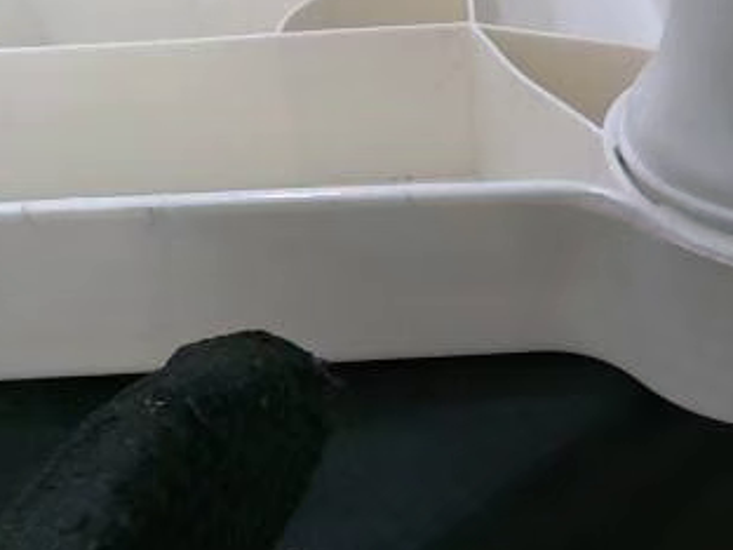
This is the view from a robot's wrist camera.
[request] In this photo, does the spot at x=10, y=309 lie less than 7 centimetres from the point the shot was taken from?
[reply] No
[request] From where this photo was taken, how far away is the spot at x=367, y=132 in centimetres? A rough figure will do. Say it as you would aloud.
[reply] Nineteen centimetres
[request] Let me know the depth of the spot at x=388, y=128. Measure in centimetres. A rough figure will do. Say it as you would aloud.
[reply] Nineteen centimetres
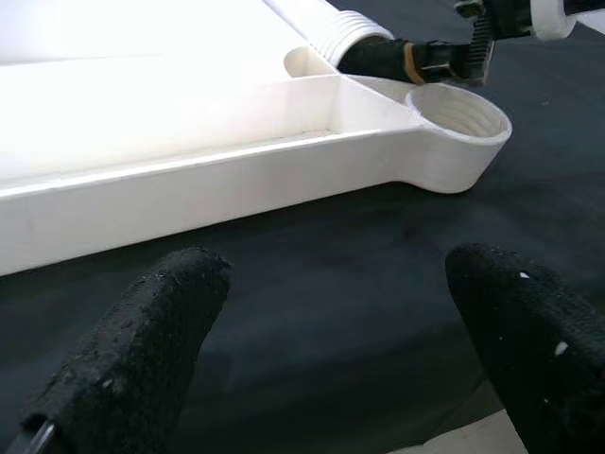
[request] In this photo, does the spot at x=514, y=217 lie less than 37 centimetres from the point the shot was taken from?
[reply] Yes
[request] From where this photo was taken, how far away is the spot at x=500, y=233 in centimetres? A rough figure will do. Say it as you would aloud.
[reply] Twenty-one centimetres
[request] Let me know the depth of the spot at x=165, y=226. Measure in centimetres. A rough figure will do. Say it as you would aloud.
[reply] Seventeen centimetres
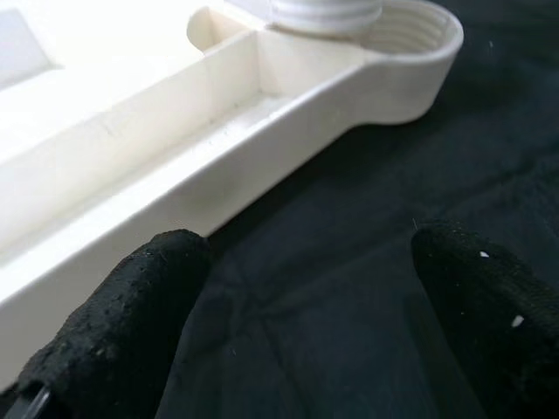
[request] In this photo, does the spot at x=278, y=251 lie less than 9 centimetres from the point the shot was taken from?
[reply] No
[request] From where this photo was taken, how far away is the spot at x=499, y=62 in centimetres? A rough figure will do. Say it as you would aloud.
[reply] Twenty-three centimetres
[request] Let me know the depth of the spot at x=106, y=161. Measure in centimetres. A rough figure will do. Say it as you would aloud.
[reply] Seventeen centimetres
